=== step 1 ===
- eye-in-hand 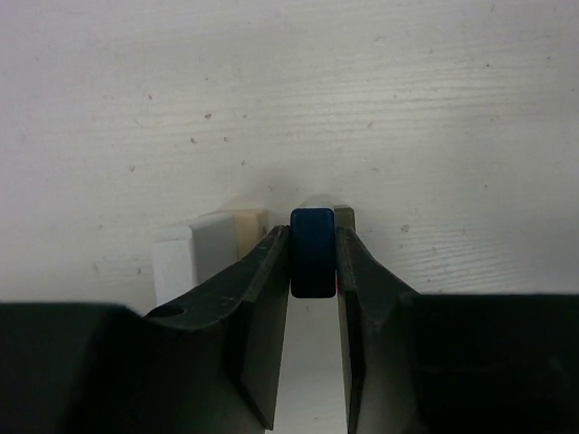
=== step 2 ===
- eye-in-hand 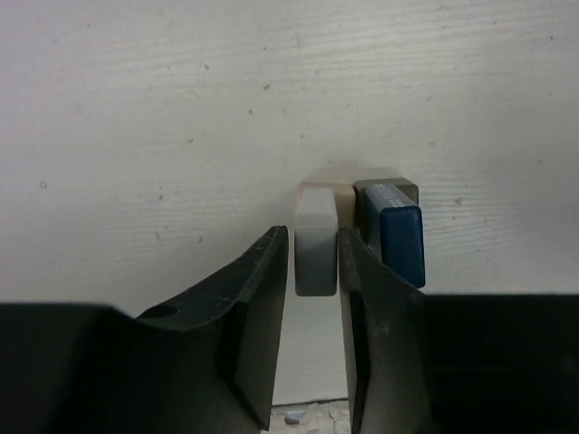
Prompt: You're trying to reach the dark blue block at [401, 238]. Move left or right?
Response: right

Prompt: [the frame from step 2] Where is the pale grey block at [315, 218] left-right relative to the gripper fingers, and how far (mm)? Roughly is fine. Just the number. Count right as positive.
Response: 3

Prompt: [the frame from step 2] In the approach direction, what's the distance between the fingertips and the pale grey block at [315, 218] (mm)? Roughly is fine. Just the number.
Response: 9

